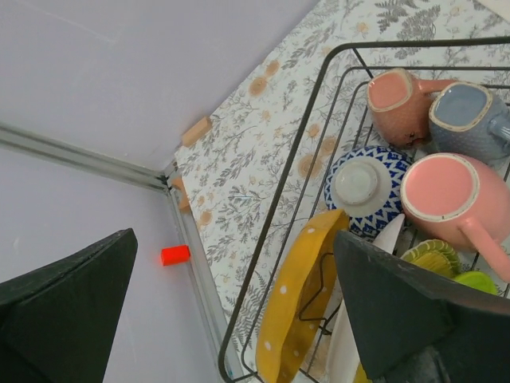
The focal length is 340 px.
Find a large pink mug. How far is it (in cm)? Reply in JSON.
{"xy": [455, 195], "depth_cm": 26.3}
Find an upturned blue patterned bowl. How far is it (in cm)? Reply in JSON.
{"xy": [364, 185], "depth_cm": 36.6}
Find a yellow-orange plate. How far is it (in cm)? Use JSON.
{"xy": [300, 295], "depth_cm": 26.5}
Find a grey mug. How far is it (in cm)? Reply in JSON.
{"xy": [471, 120], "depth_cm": 28.2}
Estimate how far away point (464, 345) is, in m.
0.063
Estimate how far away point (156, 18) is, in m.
0.509
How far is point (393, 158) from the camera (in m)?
0.370
